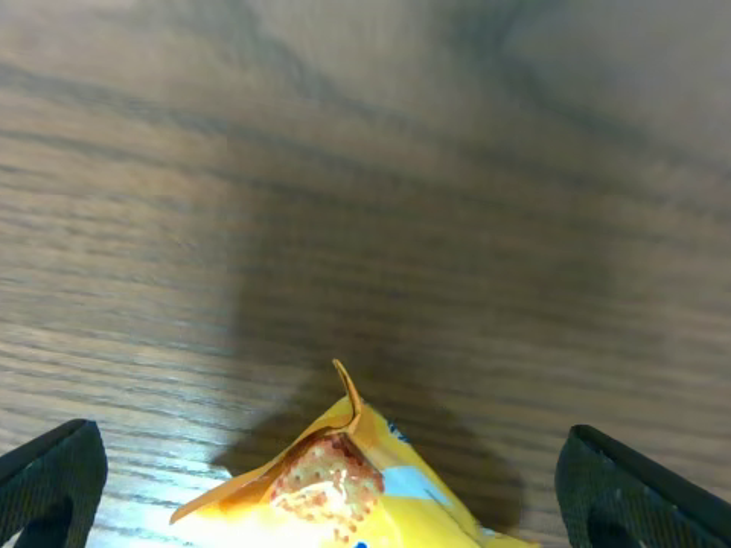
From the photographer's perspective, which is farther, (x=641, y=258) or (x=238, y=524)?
(x=641, y=258)

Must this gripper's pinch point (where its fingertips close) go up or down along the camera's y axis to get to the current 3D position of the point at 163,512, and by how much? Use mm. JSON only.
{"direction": "down", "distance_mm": 38}

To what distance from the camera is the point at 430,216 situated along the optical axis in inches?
6.11

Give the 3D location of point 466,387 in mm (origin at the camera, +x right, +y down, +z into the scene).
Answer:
(30, 34, 150)

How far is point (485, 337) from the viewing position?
0.499 feet

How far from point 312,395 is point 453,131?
0.304 ft

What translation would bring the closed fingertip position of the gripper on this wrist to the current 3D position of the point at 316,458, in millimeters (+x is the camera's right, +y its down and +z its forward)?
(-4, 11, 25)

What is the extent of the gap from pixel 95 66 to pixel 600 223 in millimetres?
170

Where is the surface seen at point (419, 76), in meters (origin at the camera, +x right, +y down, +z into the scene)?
(0.017, -0.063, 0.160)

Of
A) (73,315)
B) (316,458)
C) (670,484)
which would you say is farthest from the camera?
(73,315)

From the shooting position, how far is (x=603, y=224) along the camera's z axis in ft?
0.514

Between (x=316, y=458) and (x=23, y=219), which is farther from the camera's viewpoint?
(x=23, y=219)

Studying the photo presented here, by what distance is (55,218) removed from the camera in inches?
5.96

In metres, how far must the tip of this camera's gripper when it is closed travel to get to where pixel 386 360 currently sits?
0.058

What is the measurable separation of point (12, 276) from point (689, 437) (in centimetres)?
21.3

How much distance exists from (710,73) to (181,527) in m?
0.212

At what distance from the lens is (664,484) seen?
2.85 inches

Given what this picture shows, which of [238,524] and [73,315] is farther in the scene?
[73,315]

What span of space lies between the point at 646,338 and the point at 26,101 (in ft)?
0.691

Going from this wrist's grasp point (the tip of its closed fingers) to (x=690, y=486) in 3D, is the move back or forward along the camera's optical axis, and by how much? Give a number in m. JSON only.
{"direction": "back", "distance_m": 0.022}

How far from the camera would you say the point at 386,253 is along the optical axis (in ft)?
0.504

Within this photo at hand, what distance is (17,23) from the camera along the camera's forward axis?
0.157 m

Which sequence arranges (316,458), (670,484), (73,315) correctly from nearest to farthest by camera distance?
(670,484) → (316,458) → (73,315)

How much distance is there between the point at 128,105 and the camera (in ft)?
0.511

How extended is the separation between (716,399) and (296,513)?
12.6cm

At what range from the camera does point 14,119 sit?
0.506 ft

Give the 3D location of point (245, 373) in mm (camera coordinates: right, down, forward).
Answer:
(-37, 30, 149)
